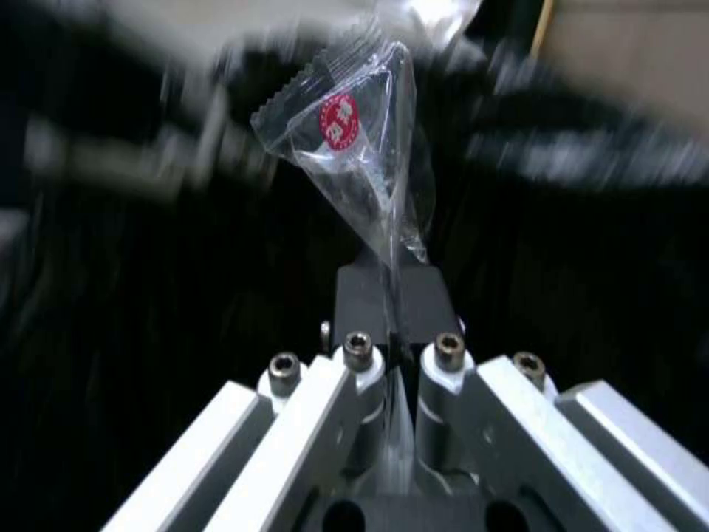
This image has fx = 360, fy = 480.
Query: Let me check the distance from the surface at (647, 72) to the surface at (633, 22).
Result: 0.074 metres
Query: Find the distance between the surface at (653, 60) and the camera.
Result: 0.602 metres
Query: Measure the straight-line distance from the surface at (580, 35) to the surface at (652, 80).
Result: 0.155 metres
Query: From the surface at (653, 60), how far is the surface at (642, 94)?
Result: 0.041 metres
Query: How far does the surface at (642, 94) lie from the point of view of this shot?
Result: 0.615 metres
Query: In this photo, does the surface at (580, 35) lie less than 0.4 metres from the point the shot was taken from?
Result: no
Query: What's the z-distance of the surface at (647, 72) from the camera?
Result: 0.610 metres
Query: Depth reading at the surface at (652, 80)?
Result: 0.604 metres
